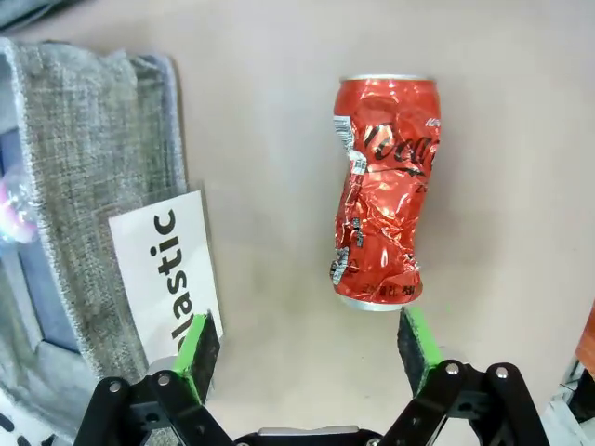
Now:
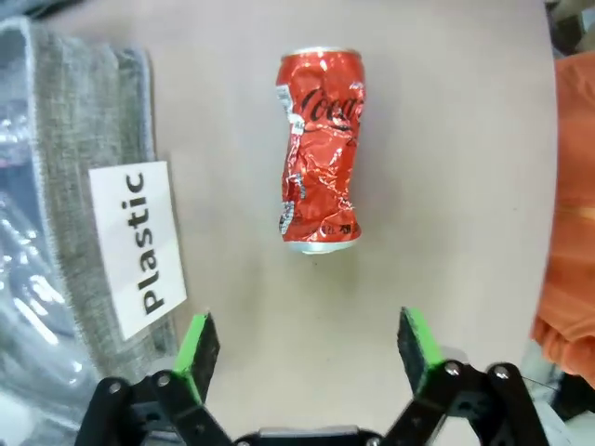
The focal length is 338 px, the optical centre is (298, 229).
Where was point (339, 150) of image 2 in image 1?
[407, 197]
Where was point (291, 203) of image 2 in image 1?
[345, 250]
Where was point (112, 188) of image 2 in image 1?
[137, 234]
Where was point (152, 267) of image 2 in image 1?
[186, 311]
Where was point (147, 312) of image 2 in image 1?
hidden
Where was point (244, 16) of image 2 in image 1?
[290, 17]
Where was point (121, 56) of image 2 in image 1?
[140, 64]
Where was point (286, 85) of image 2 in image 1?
[347, 116]
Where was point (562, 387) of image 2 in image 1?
[583, 389]
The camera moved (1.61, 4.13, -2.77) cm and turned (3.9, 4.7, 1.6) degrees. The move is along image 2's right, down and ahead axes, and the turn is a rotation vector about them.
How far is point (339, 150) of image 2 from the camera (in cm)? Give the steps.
In image 1: (407, 197)
Lens distortion: small
Corrected for the turn = (407, 197) rotated by (-3.9, -4.7, -1.6) degrees = (376, 218)
Disparity in y = 218 - 150 = 68 px
Pixels from centre = 218 - 229 = -11 px
Depth = (focal length * move down - pixels from centre * move ahead) / disparity = (338 * 4.13 - (-11) * (-2.77)) / 68 = (1395.94 - 30.47) / 68 = 1365.47 / 68 = 20.1 cm
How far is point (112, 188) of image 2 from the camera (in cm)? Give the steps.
In image 1: (137, 234)
Lens distortion: too large to triangulate
Estimated depth ≈ 18.3 cm
